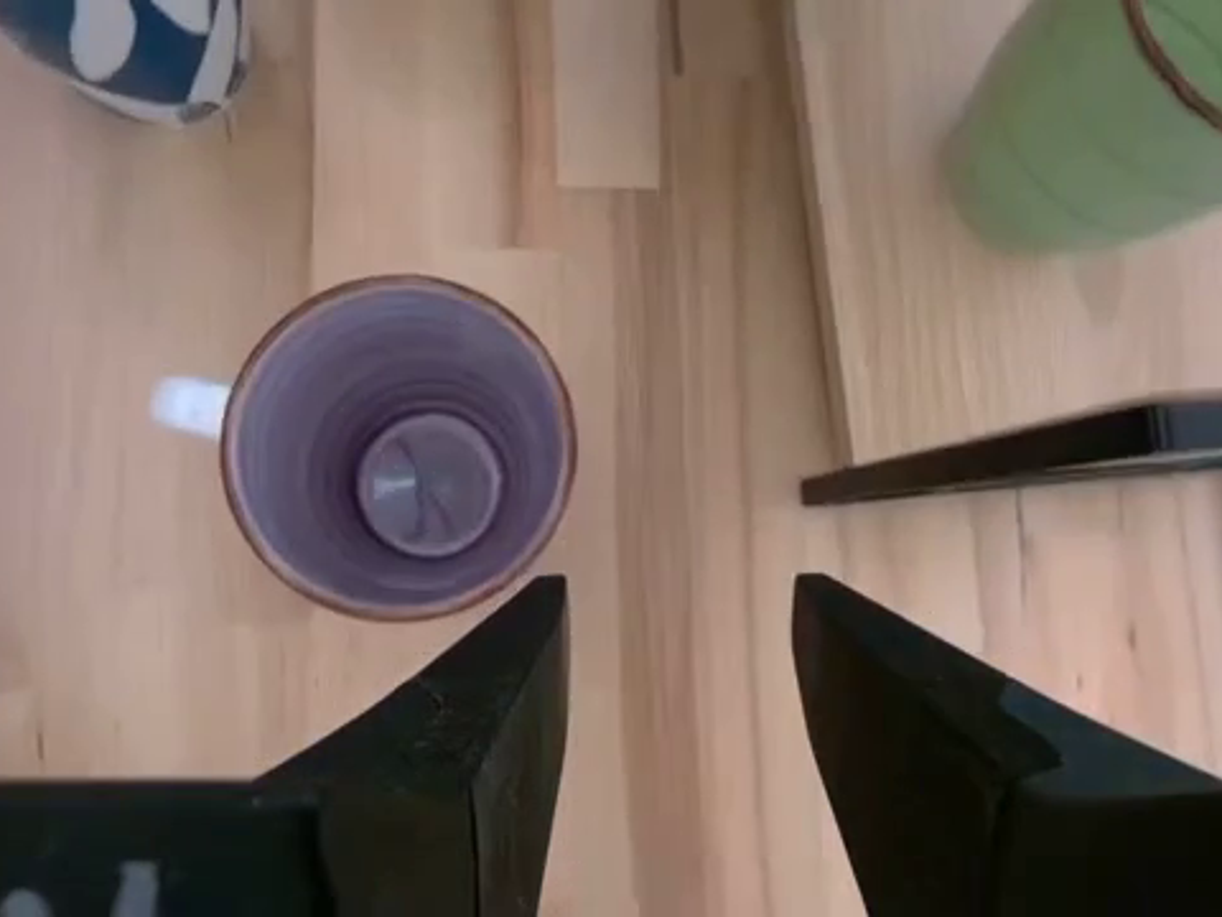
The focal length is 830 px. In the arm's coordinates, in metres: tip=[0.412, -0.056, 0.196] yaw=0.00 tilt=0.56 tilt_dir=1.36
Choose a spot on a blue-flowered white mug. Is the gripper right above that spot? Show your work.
Blue-flowered white mug: pixel (151, 54)
Where the gripper would land: (573, 615)
Error right in the image ≈ -0.138 m
Error up in the image ≈ 0.170 m
Image right, in the arm's axes = (cos(yaw), sin(yaw)) = (cos(0.00), sin(0.00)) = (1.000, 0.000)
Image up, in the arm's axes = (-sin(yaw), cos(yaw)) = (0.000, 1.000)
Move = error right * image right + error up * image up = -0.138 * (1.000, 0.000) + 0.170 * (0.000, 1.000) = (-0.138, 0.170) m
New position = tip + move = (0.412, -0.056) + (-0.138, 0.170) = (0.274, 0.114) m
Length of the move = sqrt((-0.138)^2 + 0.170^2) = 0.219 m
Lined up (within 0.02 m)? 0.219 >= 0.02, so no
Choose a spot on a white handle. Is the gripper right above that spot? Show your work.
White handle: pixel (192, 398)
Where the gripper would land: (573, 615)
Error right in the image ≈ -0.138 m
Error up in the image ≈ 0.076 m
Image right, in the arm's axes = (cos(yaw), sin(yaw)) = (cos(0.00), sin(0.00)) = (1.000, 0.000)
Image up, in the arm's axes = (-sin(yaw), cos(yaw)) = (0.000, 1.000)
Move = error right * image right + error up * image up = -0.138 * (1.000, 0.000) + 0.076 * (0.000, 1.000) = (-0.138, 0.076) m
New position = tip + move = (0.412, -0.056) + (-0.138, 0.076) = (0.274, 0.020) m
Length of the move = sqrt((-0.138)^2 + 0.076^2) = 0.158 m
Lined up (within 0.02 m)? 0.158 >= 0.02, so no
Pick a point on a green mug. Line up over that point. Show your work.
Green mug: pixel (1159, 105)
Where the gripper would land: (573, 615)
Error right in the image ≈ 0.135 m
Error up in the image ≈ 0.124 m
Image right, in the arm's axes = (cos(yaw), sin(yaw)) = (cos(0.00), sin(0.00)) = (1.000, 0.000)
Image up, in the arm's axes = (-sin(yaw), cos(yaw)) = (0.000, 1.000)
Move = error right * image right + error up * image up = 0.135 * (1.000, 0.000) + 0.124 * (0.000, 1.000) = (0.135, 0.124) m
New position = tip + move = (0.412, -0.056) + (0.135, 0.124) = (0.547, 0.068) m
Length of the move = sqrt(0.135^2 + 0.124^2) = 0.183 m
Lined up already (within 0.02 m)? 0.183 >= 0.02, so no
